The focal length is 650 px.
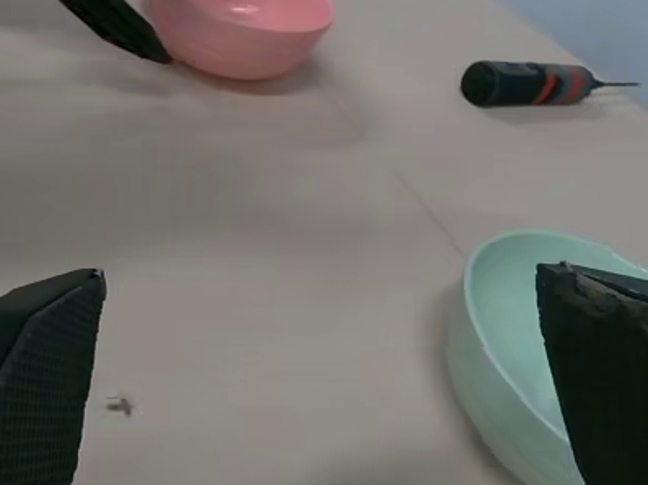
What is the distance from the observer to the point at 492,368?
238mm

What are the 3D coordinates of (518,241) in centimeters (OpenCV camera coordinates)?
(8.7, -0.1, 29.7)

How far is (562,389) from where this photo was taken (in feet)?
0.314

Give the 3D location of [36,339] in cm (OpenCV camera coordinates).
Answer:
(-3.3, 1.1, 7.1)

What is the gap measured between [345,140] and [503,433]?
0.230m

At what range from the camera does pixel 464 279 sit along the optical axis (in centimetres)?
25.8

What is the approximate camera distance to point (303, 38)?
40.3 centimetres

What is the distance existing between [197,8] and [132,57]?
0.196 ft

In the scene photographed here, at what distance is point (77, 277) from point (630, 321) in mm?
73

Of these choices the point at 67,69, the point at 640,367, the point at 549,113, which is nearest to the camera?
the point at 640,367

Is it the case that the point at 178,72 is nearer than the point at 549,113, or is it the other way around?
the point at 178,72

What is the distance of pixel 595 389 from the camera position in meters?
0.086

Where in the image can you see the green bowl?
(534, 347)

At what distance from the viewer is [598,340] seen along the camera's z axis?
85 mm

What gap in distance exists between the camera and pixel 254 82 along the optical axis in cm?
43.5

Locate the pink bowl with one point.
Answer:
(235, 5)

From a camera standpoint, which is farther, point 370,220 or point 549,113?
point 549,113

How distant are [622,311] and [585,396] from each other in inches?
0.60

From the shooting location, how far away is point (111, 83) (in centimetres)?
37.0
